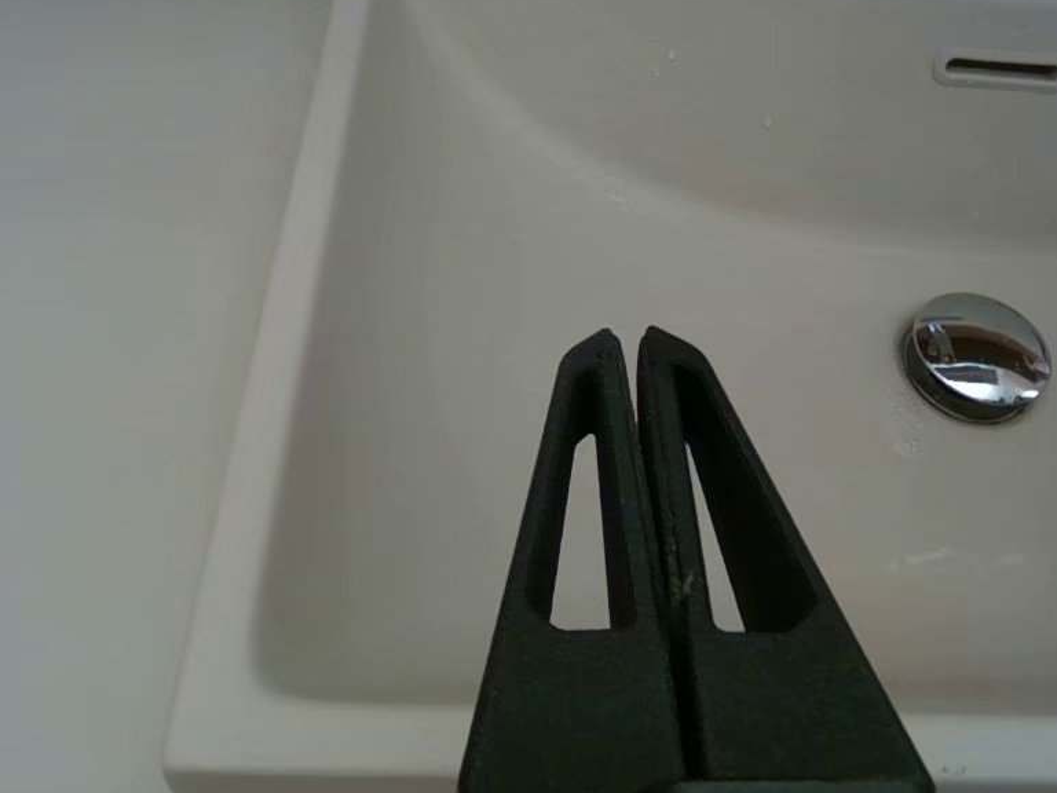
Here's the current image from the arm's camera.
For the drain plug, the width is 6.8 centimetres.
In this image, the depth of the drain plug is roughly 43.1 centimetres.
